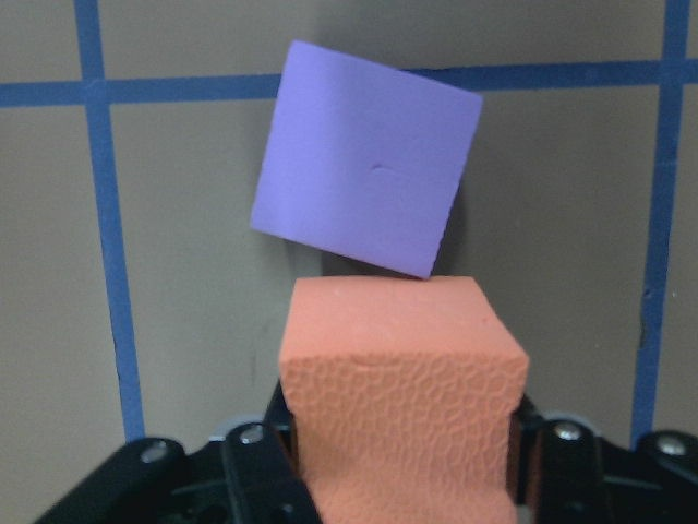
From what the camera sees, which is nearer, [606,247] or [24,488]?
[606,247]

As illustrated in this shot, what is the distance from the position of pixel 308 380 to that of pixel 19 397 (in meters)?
0.195

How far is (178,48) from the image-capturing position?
210 mm

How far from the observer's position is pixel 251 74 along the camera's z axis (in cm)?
21.1

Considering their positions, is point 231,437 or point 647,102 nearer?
point 231,437

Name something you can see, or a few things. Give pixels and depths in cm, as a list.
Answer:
- orange block [397, 338]: 12.5 cm
- purple block [366, 174]: 15.5 cm

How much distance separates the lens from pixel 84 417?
24.2 centimetres

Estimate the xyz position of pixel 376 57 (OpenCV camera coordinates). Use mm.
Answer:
(8, -83, 209)

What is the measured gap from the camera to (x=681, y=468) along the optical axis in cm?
9.5

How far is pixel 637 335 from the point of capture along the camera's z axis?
23.1cm

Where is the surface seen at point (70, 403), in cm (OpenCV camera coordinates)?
(-13.6, 6.8, 24.0)

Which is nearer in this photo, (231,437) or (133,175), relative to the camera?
(231,437)

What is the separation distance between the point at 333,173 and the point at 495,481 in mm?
96

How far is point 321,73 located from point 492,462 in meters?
0.116

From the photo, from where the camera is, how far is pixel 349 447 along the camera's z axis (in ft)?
0.405

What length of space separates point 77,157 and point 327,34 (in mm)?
119

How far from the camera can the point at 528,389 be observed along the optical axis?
0.237 m

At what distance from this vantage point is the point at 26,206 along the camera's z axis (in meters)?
0.223
